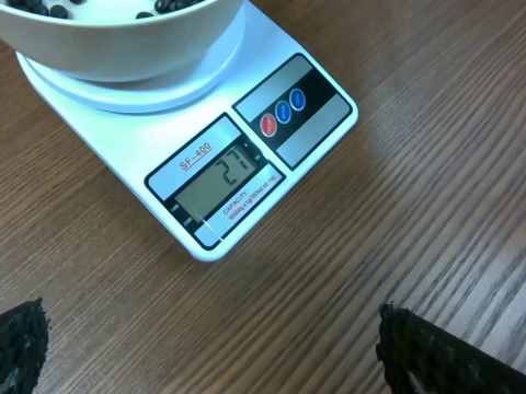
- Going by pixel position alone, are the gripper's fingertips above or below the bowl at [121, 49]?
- below
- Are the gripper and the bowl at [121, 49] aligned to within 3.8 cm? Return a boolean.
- false
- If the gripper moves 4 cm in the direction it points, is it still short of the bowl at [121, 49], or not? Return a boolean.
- true
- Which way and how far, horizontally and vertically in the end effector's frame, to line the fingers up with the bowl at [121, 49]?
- left 4.0 cm, up 6.3 cm
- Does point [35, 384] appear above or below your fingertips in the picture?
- below
